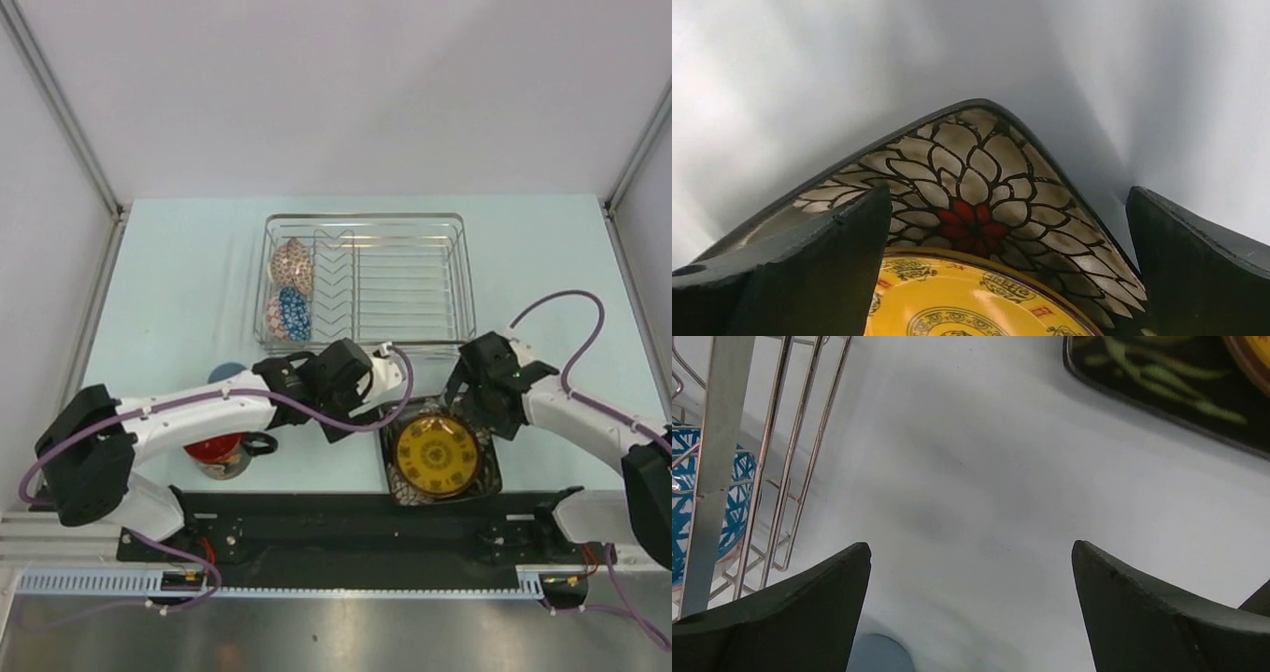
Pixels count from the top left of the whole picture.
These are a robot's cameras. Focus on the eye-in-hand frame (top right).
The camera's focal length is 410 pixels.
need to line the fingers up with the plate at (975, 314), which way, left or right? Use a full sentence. Relative to my fingers, the plate at (975, 314) is on my left.
